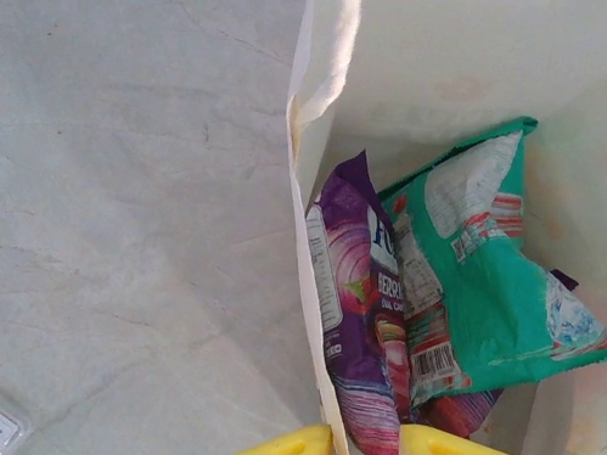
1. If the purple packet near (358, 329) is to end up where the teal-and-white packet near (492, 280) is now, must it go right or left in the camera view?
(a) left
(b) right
b
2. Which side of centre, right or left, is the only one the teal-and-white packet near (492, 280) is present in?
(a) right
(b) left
a
